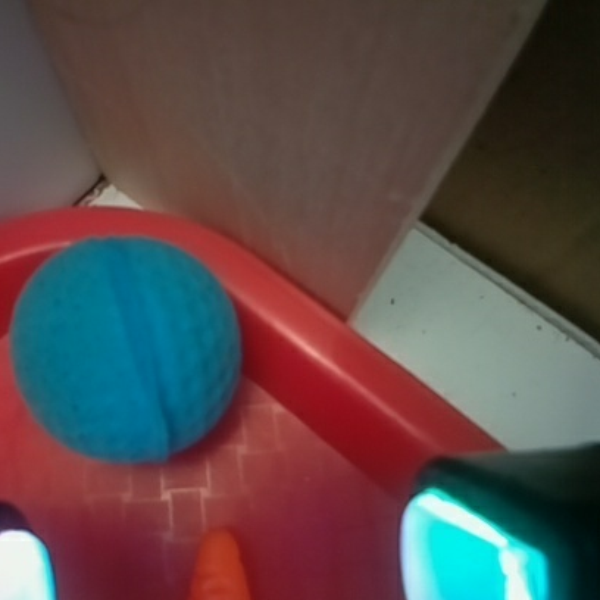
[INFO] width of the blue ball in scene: 36 mm
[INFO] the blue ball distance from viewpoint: 68 mm
